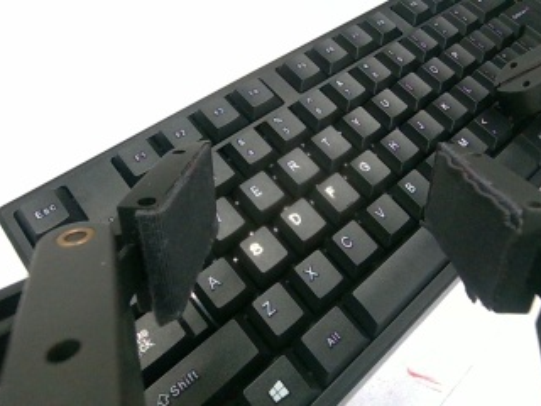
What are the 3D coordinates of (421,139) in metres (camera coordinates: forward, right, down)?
(0.160, 0.068, -0.028)

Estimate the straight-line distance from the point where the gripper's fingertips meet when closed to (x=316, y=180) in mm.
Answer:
43

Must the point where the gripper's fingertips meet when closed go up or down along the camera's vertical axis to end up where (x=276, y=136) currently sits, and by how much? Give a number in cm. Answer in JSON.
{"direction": "up", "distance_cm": 2.4}

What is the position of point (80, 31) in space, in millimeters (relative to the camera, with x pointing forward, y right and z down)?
(208, -104, -94)

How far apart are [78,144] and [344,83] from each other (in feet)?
0.410

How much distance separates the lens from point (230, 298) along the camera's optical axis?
0.124 metres

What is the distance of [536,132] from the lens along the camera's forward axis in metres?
0.165

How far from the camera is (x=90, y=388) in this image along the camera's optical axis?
0.048m

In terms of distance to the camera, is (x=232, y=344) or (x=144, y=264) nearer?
(x=144, y=264)

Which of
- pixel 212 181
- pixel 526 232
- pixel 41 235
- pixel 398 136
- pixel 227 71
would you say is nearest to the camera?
pixel 526 232

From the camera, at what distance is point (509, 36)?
7.66 inches

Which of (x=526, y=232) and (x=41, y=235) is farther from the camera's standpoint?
(x=41, y=235)

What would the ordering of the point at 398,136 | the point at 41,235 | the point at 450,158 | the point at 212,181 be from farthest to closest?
the point at 398,136 > the point at 41,235 > the point at 212,181 > the point at 450,158

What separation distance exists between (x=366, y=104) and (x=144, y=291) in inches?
5.28

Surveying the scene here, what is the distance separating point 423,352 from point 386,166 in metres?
0.075

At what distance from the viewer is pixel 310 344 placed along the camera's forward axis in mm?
119

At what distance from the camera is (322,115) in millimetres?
160

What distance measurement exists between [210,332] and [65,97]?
138mm

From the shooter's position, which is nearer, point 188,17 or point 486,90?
point 486,90

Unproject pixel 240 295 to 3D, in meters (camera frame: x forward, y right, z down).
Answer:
(0.126, -0.010, 0.031)

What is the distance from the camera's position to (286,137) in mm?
154

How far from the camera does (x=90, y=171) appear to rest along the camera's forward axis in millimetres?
147

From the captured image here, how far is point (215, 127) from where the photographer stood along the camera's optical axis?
15.6 cm

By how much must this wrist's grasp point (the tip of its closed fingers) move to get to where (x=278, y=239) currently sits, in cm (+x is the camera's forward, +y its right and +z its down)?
(2.8, -1.0, 1.8)

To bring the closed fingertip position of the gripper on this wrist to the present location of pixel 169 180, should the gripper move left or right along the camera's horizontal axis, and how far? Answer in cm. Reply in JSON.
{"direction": "left", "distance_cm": 3.6}

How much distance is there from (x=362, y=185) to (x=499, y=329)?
0.264 feet

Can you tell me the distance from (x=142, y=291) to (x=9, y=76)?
168 mm
